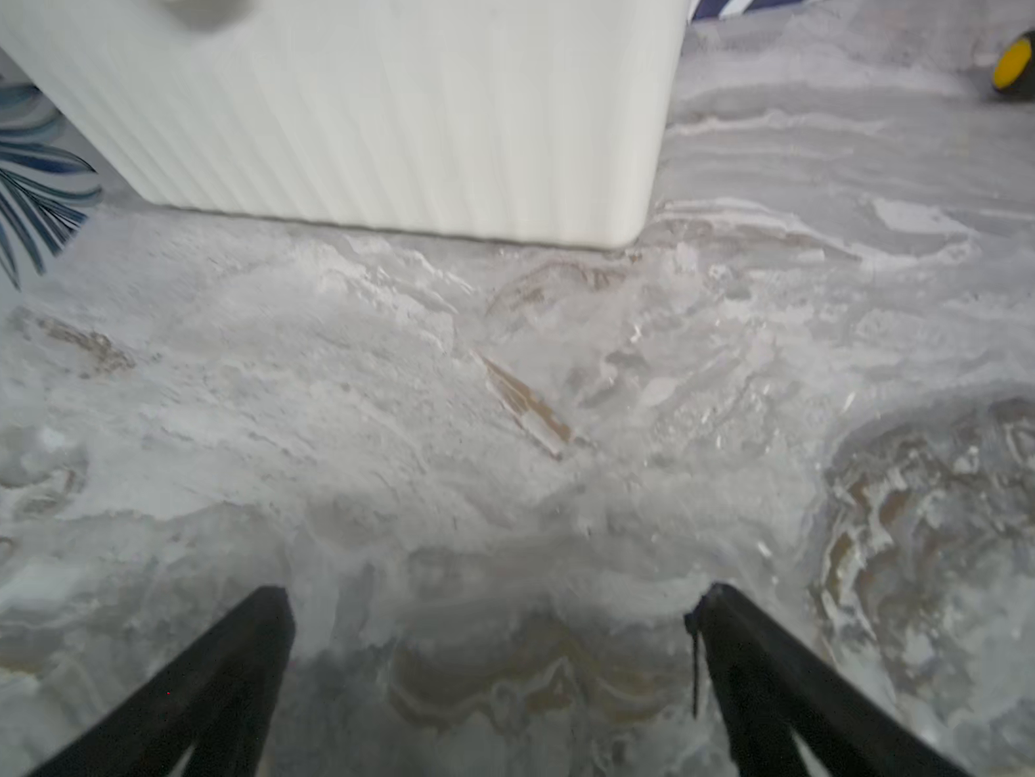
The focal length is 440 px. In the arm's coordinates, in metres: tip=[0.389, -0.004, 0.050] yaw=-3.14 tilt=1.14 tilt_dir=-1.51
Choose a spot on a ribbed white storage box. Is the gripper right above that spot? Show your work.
Ribbed white storage box: pixel (386, 111)
Where the gripper would land: (515, 640)
Offset right in the image ≈ -0.039 m
Offset up in the image ≈ 0.161 m
Image right, in the arm's axes = (cos(yaw), sin(yaw)) = (cos(-3.14), sin(-3.14)) = (-1.000, -0.002)
Image up, in the arm's axes = (-sin(yaw), cos(yaw)) = (0.002, -1.000)
Move = offset right * image right + offset up * image up = -0.039 * (-1.000, -0.002) + 0.161 * (0.002, -1.000) = (0.039, -0.161) m
Target = tip + move = (0.389, -0.004) + (0.039, -0.161) = (0.428, -0.165) m
Distance to move = sqrt(0.039^2 + (-0.161)^2) = 0.166 m
Lined up (within 0.02 m)? 0.166 >= 0.02, so no
